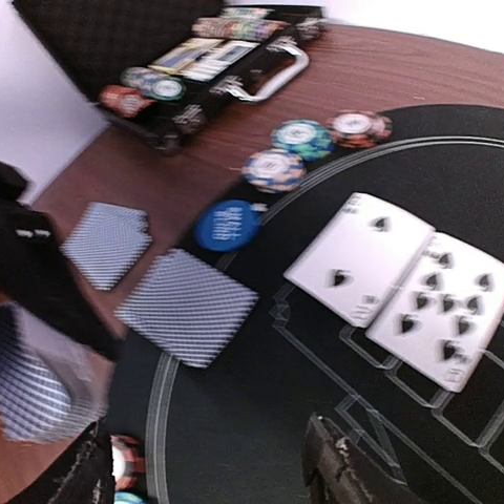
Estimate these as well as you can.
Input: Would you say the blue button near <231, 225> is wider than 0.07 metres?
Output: no
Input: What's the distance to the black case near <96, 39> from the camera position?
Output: 0.453 metres
